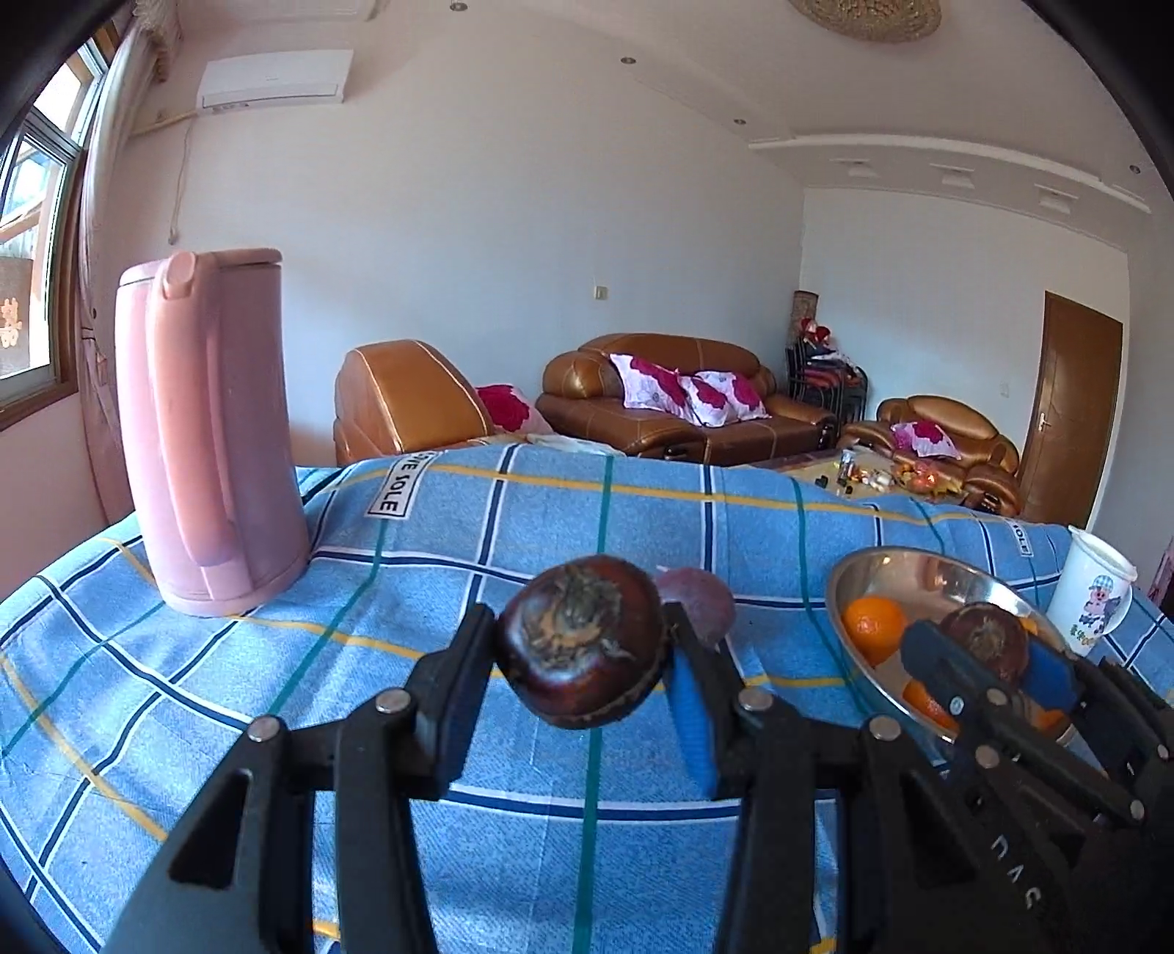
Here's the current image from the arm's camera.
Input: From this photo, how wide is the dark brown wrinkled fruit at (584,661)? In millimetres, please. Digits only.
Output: 40
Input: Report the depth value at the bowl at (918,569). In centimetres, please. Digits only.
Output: 29.3
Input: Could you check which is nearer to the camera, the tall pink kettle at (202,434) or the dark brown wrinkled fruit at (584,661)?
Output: dark brown wrinkled fruit
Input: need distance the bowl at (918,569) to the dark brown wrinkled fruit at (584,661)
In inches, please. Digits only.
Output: 13.8
